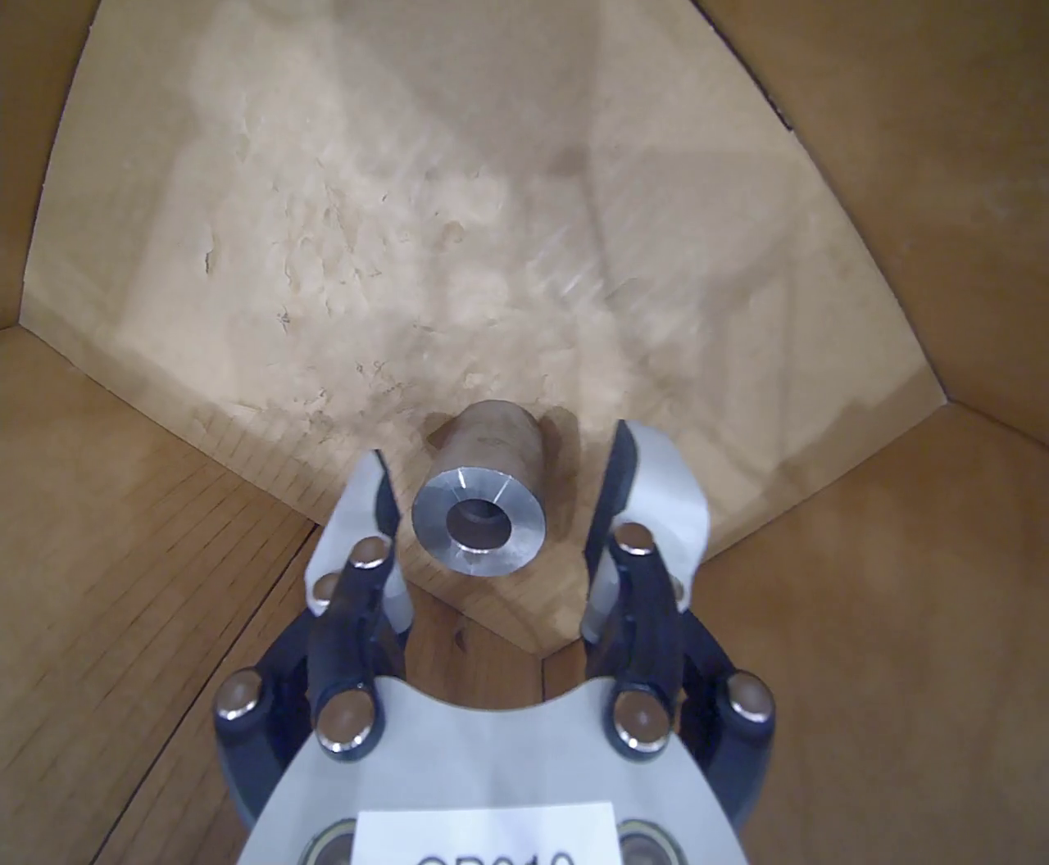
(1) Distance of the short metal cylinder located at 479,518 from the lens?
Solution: 119 mm.
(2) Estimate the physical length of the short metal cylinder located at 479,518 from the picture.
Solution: 58 mm.
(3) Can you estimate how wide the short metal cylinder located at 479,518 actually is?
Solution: 33 mm.
